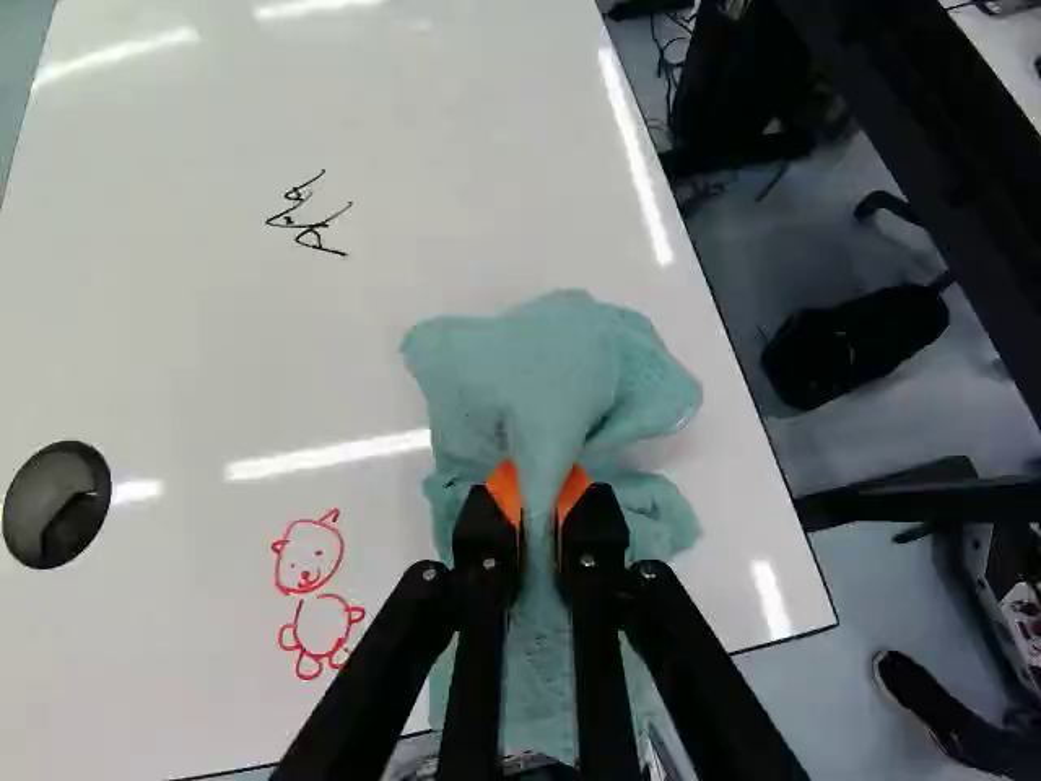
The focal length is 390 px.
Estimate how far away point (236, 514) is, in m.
0.26
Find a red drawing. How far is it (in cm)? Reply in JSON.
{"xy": [309, 552], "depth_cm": 25.6}
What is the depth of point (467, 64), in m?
0.37
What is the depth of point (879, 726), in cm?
89.5
